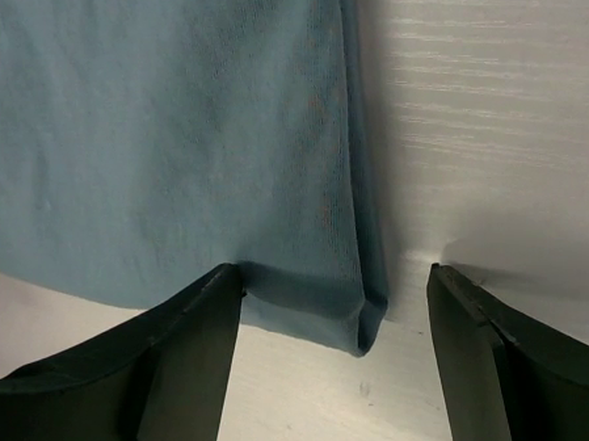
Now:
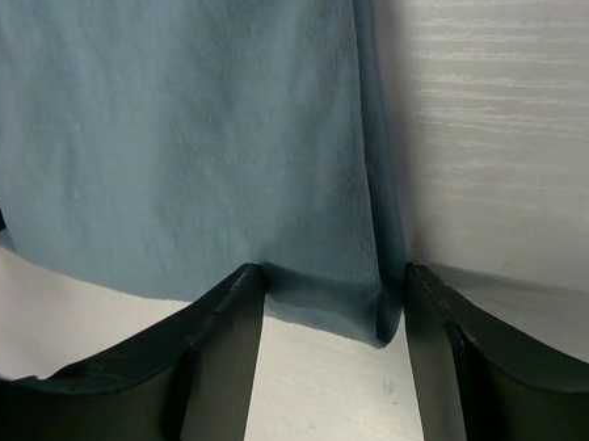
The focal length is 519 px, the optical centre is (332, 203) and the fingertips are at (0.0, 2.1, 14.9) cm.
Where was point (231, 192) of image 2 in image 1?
[215, 210]
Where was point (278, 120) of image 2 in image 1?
[266, 143]
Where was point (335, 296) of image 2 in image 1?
[317, 307]
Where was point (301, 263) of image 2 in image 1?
[284, 278]
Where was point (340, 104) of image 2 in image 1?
[329, 131]
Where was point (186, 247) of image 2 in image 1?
[168, 262]
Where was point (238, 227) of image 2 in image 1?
[221, 244]
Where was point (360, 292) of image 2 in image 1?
[343, 303]
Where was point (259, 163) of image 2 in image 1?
[244, 183]
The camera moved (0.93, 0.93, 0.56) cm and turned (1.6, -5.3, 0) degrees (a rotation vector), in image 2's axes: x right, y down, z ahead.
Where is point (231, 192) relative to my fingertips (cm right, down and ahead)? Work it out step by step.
Same point in image 1: (215, 210)
Lens distortion: small
Without the rotation = (215, 210) rotated by (-1.6, 5.3, 0) degrees = (264, 224)
Parallax in x = 264 - 231 = 33 px
Pixels from centre = 264 - 332 = -68 px
Depth = (focal length * move right - pixels from centre * move ahead) / parallax = (519 * 0.93 - (-68) * 0.56) / 33 = (482.67 - (-38.08)) / 33 = 520.75 / 33 = 15.8 cm
Right of the camera = (x - centre x) * depth / focal length = (231 - 332) * 15.8 / 519 = -3.1 cm
Down from the camera = (y - centre y) * depth / focal length = (192 - 203) * 15.8 / 519 = -0.3 cm
From the fingertips = (right, down, depth) - fingertips = (-3.1, -0.3, 15.8) - (0.0, 2.1, 14.9) = (-3.1, -2.4, 0.9) cm
Between the fingers? no
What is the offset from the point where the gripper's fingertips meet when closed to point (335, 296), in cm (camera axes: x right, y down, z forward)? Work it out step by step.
Same point in image 1: (317, 307)
Lens distortion: small
Without the rotation = (317, 307) rotated by (-1.6, 5.3, 0) degrees = (365, 322)
Parallax in x = 365 - 335 = 30 px
Pixels from centre = 365 - 332 = 33 px
Depth = (focal length * move right - pixels from centre * move ahead) / parallax = (519 * 0.93 - 33 * 0.56) / 30 = (482.67 - 18.48) / 30 = 464.19 / 30 = 15.5 cm
Right of the camera = (x - centre x) * depth / focal length = (335 - 332) * 15.5 / 519 = 0.1 cm
Down from the camera = (y - centre y) * depth / focal length = (296 - 203) * 15.5 / 519 = 2.8 cm
From the fingertips = (right, down, depth) - fingertips = (0.1, 2.8, 15.5) - (0.0, 2.1, 14.9) = (0.1, 0.7, 0.6) cm
Between the fingers? yes
